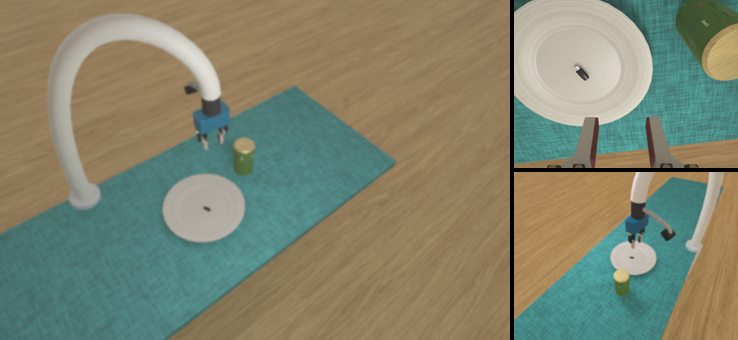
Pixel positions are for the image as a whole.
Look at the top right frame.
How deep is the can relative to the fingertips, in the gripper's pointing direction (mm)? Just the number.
73
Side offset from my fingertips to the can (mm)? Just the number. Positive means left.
-95
